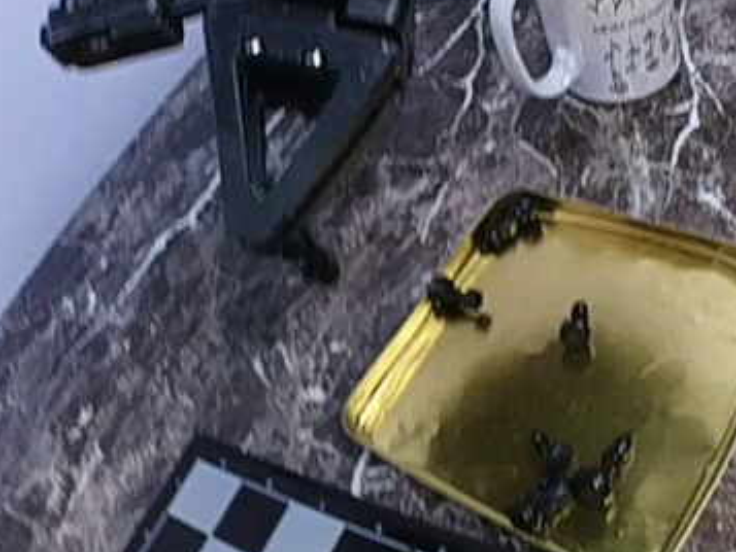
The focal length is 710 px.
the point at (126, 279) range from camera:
0.505 m
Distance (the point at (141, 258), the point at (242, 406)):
0.183 m
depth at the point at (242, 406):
0.389 m
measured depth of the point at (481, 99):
0.487 m
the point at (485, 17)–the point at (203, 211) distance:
0.280 m
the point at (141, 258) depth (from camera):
0.515 m
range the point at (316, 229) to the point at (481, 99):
0.151 m
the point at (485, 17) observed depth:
0.556 m
